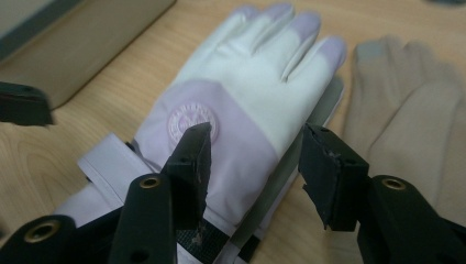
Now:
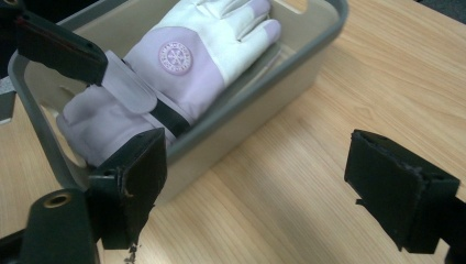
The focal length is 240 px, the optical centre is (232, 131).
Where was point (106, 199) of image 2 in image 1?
on the gripper
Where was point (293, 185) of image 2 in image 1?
[159, 61]
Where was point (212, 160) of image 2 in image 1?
[94, 60]
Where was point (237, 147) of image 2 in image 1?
[120, 55]
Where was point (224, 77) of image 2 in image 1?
moved
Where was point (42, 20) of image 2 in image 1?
moved
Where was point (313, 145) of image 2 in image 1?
[175, 35]
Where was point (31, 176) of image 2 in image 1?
out of view
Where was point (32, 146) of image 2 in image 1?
out of view
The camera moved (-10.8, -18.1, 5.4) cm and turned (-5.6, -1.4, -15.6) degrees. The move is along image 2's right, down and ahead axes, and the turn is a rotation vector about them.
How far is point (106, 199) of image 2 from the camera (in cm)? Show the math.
Match in image 1: it moves with the camera, so can't triangulate
Estimated depth ~ 6.3 cm
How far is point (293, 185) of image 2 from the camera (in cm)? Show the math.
Match in image 1: (159, 61)
Lens distortion: small
Without the rotation = (159, 61) rotated by (5.6, 1.4, 15.6) degrees = (188, 18)
Shift in y = 18 - 185 = -167 px
Pixels from centre = 18 - 131 = -113 px
Depth = (focal length * move down - pixels from centre * move ahead) / shift = (240 * (-18.1) - (-113) * 5.4) / (-167) = (-4344 - (-610.2)) / (-167) = -3733.8 / (-167) = 22.4 cm
